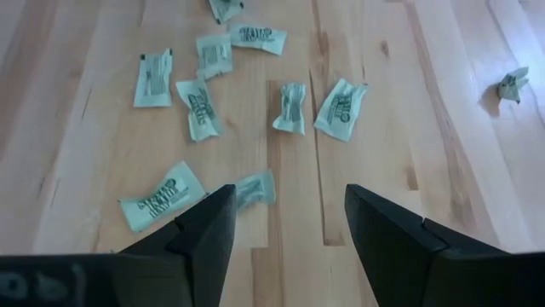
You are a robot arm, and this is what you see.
Question: To pass between the pale green packet at <152, 95> and the stray packet at <339, 110> without going around either, which side of the pale green packet at <152, 95> should the fingers skim past, left or right?
Answer: right

Question: With a barrier placed midway between the stray packet at <339, 110> and the pale green packet at <152, 95>, which side of it in the image, right or left, would the arm reach to grab the stray packet at <339, 110>?
Answer: right

